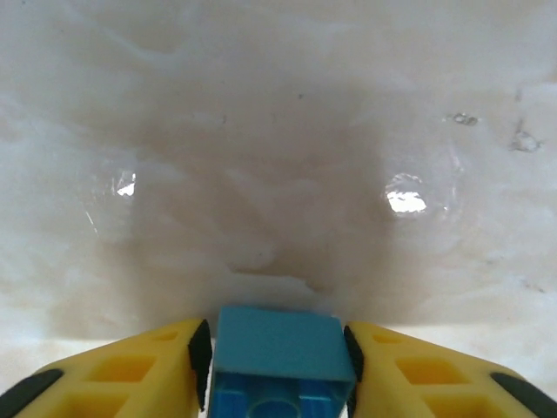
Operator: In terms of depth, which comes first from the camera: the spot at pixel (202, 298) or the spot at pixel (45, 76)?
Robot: spot at pixel (45, 76)
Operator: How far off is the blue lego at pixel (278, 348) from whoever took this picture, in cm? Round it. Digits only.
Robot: 8
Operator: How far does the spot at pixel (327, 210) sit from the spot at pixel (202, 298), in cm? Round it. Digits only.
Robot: 4
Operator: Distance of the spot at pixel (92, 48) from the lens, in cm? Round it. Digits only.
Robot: 6
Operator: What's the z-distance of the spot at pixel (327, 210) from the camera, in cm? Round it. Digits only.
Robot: 8
